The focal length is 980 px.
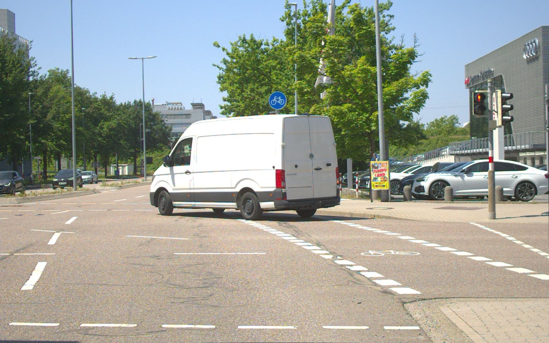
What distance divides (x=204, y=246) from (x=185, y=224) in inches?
229

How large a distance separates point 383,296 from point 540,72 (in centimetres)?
7178

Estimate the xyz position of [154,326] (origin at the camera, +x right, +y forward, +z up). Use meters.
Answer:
(-1.04, 8.63, -1.39)

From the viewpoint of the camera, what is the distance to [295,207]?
891 inches

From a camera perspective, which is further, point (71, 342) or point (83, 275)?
point (83, 275)

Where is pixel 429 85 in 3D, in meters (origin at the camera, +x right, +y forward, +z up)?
(5.21, 32.64, 2.75)

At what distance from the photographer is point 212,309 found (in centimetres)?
949

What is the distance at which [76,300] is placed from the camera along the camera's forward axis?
10.1 metres

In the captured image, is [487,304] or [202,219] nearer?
[487,304]

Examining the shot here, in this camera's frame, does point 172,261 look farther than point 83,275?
Yes

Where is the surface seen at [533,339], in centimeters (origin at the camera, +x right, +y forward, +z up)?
(212, 797, -139)

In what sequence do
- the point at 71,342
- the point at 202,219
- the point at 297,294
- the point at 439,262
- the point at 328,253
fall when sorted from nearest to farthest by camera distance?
the point at 71,342, the point at 297,294, the point at 439,262, the point at 328,253, the point at 202,219

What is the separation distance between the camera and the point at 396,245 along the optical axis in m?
16.1

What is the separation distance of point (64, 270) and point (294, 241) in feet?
17.7

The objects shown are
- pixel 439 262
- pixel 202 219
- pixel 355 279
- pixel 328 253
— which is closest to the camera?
pixel 355 279

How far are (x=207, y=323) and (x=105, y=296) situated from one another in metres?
2.20

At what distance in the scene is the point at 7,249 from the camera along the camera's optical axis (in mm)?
15758

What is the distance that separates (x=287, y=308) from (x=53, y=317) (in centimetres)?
225

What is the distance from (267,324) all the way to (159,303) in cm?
171

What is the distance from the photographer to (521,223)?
21896 mm

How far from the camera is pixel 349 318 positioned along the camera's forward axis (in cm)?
906

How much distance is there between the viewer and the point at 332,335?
8213 millimetres

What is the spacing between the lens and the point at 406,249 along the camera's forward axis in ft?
51.1
